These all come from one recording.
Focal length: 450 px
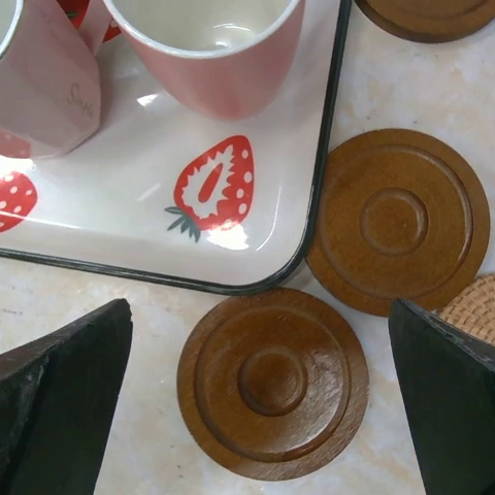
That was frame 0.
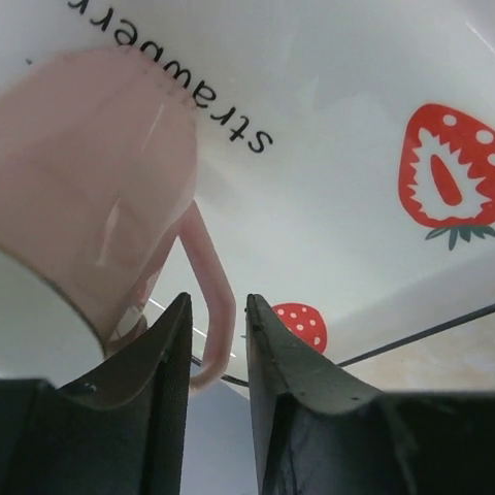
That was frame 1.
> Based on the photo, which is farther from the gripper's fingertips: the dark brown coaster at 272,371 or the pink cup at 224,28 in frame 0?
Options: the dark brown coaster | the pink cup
the pink cup
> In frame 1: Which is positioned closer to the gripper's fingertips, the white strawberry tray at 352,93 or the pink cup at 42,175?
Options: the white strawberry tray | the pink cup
the pink cup
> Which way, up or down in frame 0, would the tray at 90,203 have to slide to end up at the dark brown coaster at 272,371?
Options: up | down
down
